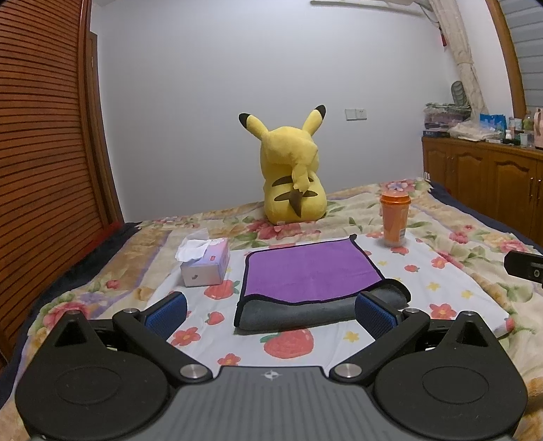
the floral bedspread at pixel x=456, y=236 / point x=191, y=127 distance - 180.1 cm.
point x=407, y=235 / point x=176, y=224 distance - 90.4 cm.
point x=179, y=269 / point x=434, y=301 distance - 60.6 cm.
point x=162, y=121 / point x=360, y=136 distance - 152.3 cm.
